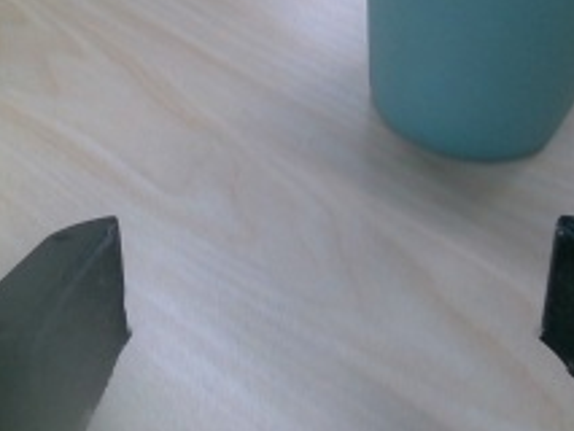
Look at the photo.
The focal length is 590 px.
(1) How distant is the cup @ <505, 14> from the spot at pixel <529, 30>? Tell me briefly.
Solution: Somewhere around 8 mm.
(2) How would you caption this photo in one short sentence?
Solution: A teal cup stands on a pale wood-grain surface, with a gripper's dark fingers in the foreground.
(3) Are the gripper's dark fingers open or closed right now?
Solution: Open, spread apart
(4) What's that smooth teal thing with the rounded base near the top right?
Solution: It looks like the lower part of a teal cup.
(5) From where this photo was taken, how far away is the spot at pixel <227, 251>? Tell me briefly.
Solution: It's about 175 mm away.
